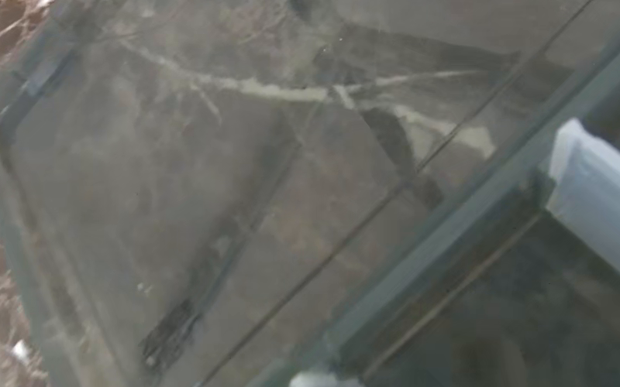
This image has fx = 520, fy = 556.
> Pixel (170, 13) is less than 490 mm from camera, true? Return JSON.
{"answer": true}
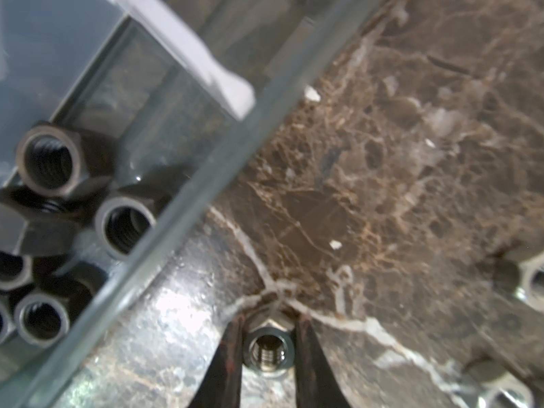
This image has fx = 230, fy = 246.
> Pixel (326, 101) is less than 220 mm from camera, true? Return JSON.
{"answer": true}
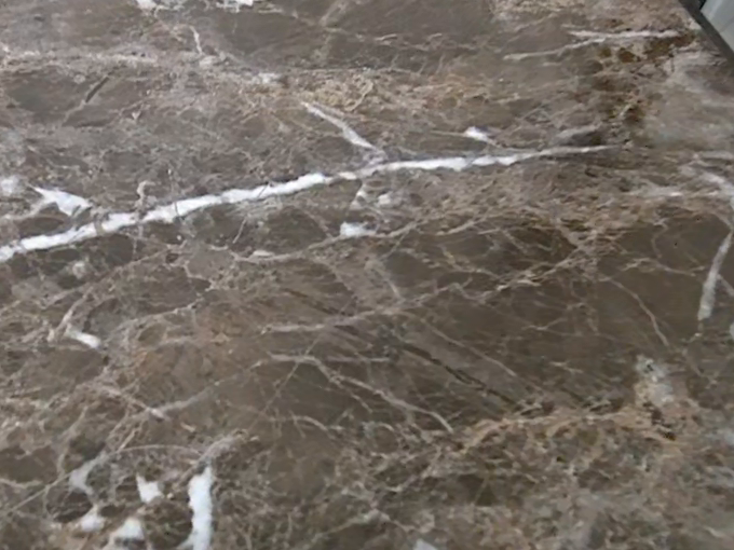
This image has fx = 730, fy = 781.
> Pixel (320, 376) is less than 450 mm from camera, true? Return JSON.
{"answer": true}
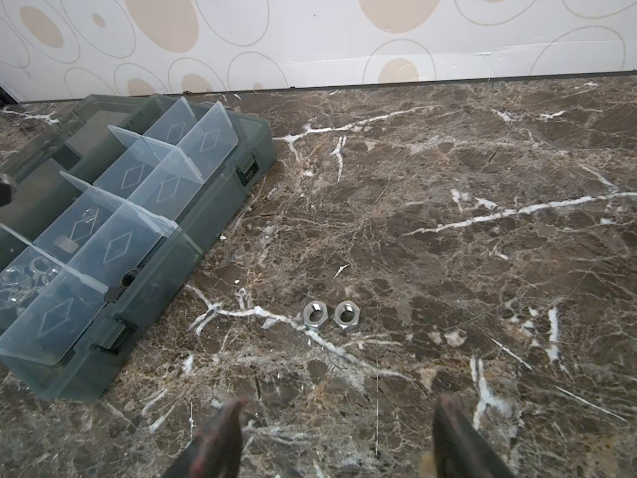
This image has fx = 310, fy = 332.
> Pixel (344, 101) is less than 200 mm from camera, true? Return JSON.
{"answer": false}
